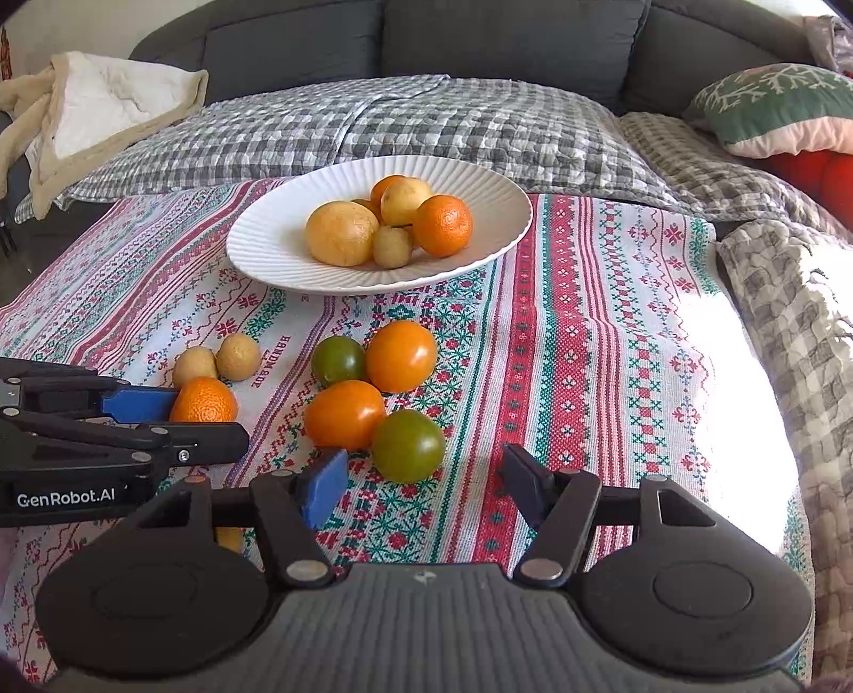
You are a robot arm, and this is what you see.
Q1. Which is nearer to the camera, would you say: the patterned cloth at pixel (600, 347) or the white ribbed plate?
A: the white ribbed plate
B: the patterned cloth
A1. B

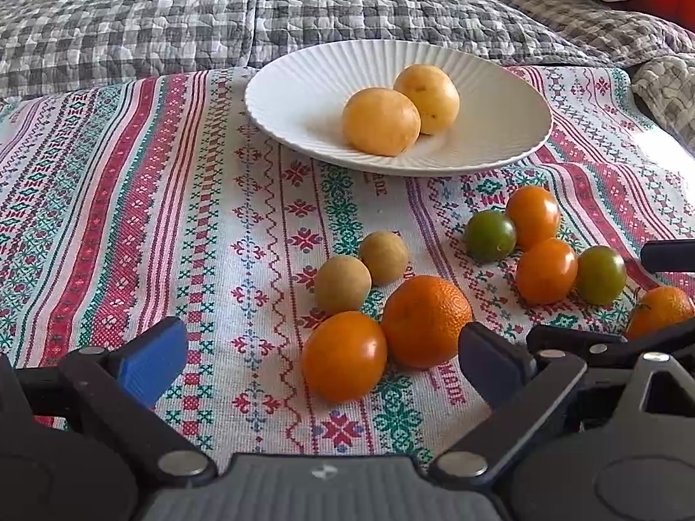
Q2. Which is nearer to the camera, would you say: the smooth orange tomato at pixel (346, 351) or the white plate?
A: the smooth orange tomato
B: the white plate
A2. A

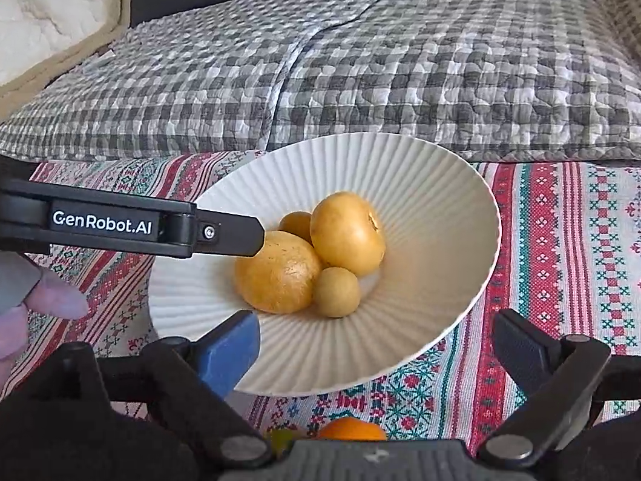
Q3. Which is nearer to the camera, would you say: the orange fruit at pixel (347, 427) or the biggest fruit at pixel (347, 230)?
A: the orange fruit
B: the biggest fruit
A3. A

